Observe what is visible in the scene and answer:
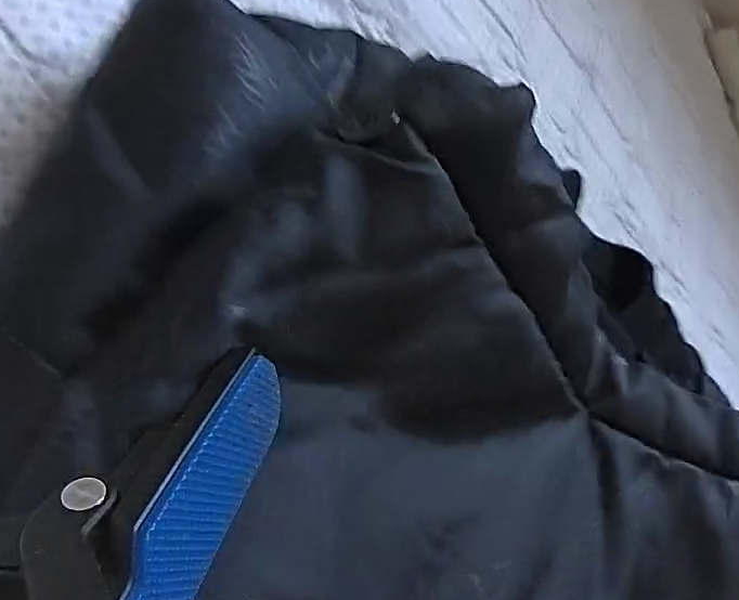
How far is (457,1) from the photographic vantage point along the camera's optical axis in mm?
334

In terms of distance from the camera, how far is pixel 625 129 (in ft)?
1.505

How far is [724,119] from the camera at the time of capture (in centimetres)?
67.7

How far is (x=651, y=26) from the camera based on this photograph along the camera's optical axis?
555 mm

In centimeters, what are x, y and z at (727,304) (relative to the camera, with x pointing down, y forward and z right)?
(1.3, 53.7, 31.8)

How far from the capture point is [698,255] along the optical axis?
1.689 ft

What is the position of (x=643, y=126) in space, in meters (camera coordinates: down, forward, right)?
(-0.137, 0.487, 0.218)

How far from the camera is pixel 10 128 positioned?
175 millimetres

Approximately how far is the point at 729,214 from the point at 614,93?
0.248 metres

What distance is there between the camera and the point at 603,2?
0.475 meters

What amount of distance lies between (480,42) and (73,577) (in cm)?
33.8

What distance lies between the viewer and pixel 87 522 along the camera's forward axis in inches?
3.03

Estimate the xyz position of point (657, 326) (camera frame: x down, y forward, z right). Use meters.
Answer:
(0.020, 0.383, 0.175)

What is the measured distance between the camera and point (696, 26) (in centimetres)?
68.2
